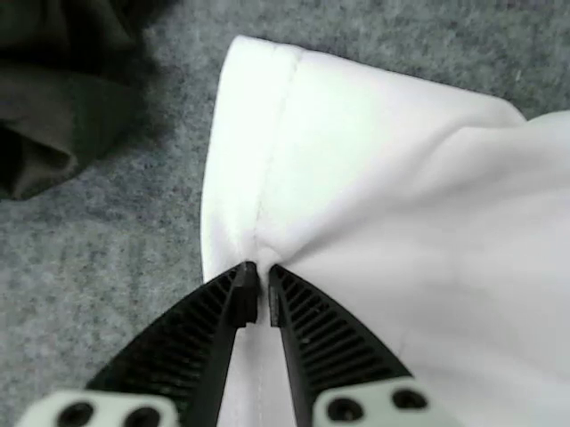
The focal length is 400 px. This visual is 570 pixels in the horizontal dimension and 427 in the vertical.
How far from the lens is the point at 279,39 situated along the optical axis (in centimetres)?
11.3

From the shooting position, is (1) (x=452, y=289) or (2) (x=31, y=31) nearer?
(2) (x=31, y=31)

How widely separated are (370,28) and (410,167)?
4.0cm

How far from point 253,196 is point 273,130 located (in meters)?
0.020

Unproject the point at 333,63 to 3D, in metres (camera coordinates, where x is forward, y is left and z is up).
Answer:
(0.113, -0.016, 0.041)

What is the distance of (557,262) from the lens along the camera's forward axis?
117 mm

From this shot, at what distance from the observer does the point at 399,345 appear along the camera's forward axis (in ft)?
0.404

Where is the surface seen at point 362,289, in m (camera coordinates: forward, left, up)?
(0.120, -0.026, -0.024)

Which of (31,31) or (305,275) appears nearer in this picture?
(31,31)

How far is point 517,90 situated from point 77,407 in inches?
5.16

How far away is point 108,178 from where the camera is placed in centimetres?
12.0

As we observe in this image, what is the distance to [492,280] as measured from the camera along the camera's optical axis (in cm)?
11.9

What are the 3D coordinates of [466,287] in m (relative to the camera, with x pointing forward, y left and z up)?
(0.120, -0.056, -0.023)

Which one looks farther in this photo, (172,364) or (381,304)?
(381,304)

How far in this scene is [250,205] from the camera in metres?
0.116

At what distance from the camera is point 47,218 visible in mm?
122

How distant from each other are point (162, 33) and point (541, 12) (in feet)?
0.344

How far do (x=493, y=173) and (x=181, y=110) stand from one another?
0.088 m

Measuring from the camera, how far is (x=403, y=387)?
7.7 centimetres

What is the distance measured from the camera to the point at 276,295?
0.112 m
